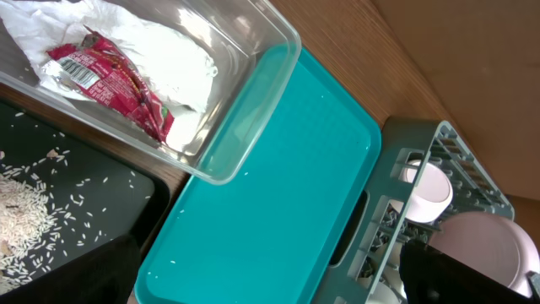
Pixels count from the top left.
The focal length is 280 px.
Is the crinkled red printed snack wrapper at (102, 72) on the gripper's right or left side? left
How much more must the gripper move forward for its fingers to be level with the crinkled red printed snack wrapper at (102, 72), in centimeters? 18.4
